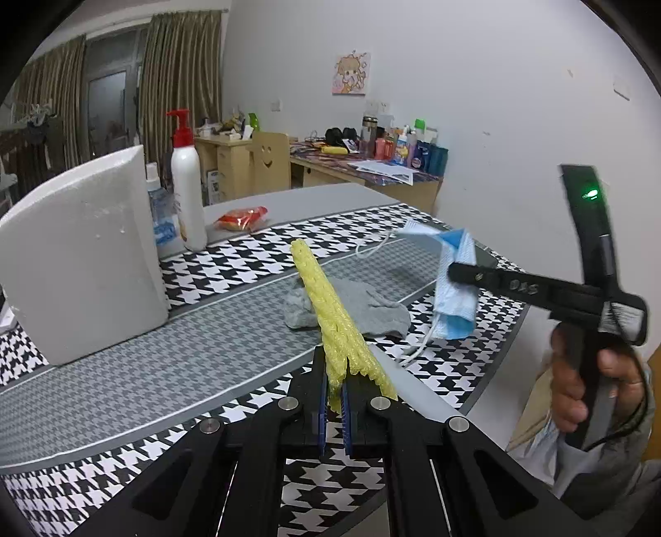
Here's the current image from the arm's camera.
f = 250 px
Question: Give me the range from the camera to the wooden desk @ (x=372, y=178). Give it in inches.
Answer: It's 29.8 in away.

Question: From this vantage point, how far off is the cartoon poster @ (x=351, y=73) in inches?
Answer: Roughly 45.2 in.

Question: What's the camera's distance to the spot at pixel (x=130, y=323) in inches?
Answer: Depth: 7.2 in.

Question: Say the depth of the spot at pixel (x=241, y=319). Give it in inches.
Answer: The spot at pixel (x=241, y=319) sits about 9.3 in away.

Question: Distance of the cartoon poster @ (x=351, y=73) relative to the wooden desk @ (x=372, y=178) in inches?
Answer: It comes to 40.9 in.

Question: Quick one: depth of the spot at pixel (x=429, y=434) in inches?
Answer: The camera is 2.5 in from the spot at pixel (x=429, y=434).

